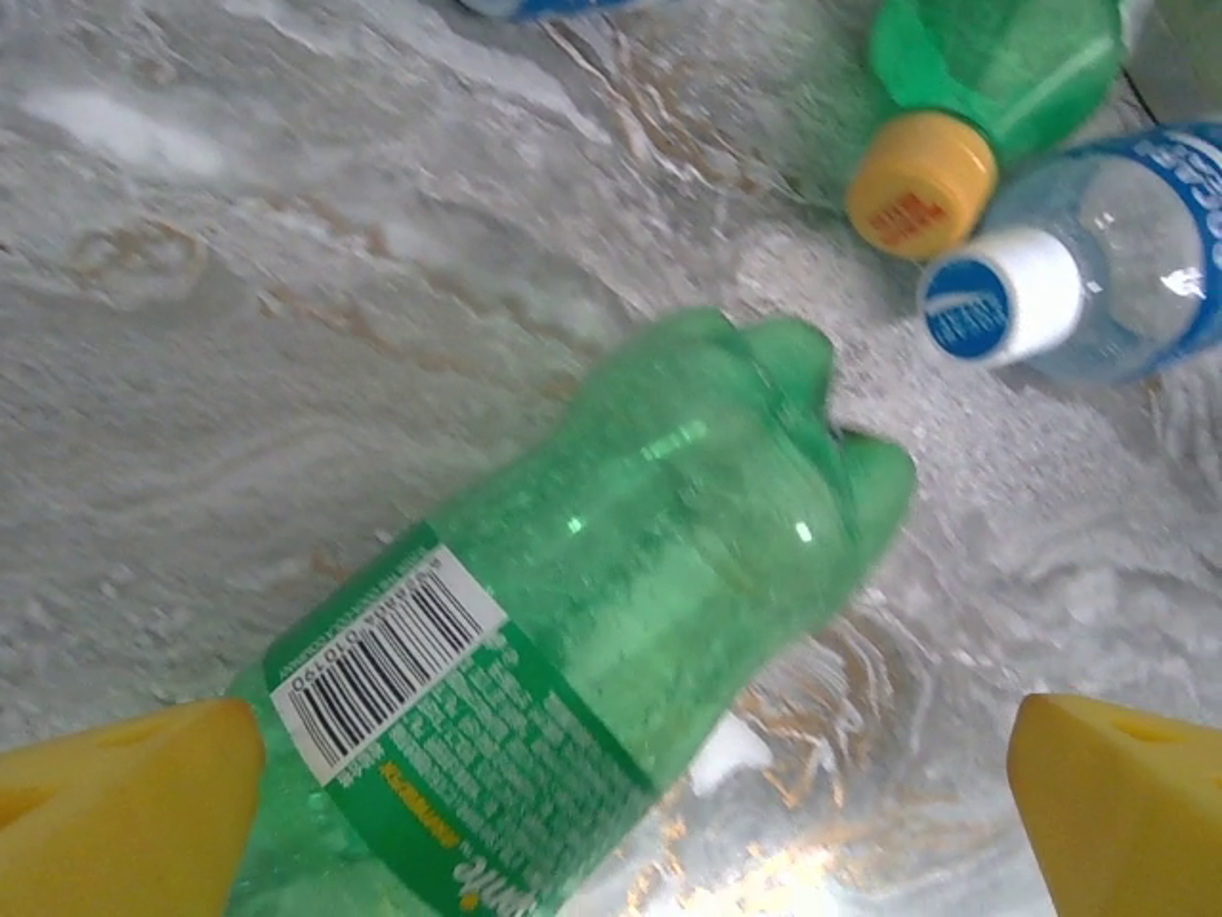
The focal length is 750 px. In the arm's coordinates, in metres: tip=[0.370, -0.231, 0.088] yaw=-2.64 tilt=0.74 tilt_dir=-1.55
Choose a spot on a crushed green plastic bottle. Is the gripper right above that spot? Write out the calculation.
Crushed green plastic bottle: pixel (611, 595)
Going straight down, the gripper lands at: (502, 689)
Error right in the picture ≈ 0.001 m
Error up in the picture ≈ 0.018 m
Picture right, in the arm's axes = (cos(yaw), sin(yaw)) = (cos(-2.64), sin(-2.64)) = (-0.877, -0.481)
Picture up, in the arm's axes = (-sin(yaw), cos(yaw)) = (0.481, -0.877)
Move = error right * picture right + error up * picture up = 0.001 * (-0.877, -0.481) + 0.018 * (0.481, -0.877) = (0.008, -0.016) m
Goal = tip + move = (0.370, -0.231) + (0.008, -0.016) = (0.378, -0.247) m
Distance to move = sqrt(0.008^2 + (-0.016)^2) = 0.018 m
Lined up (within 0.02 m)? 0.018 < 0.02, so yes
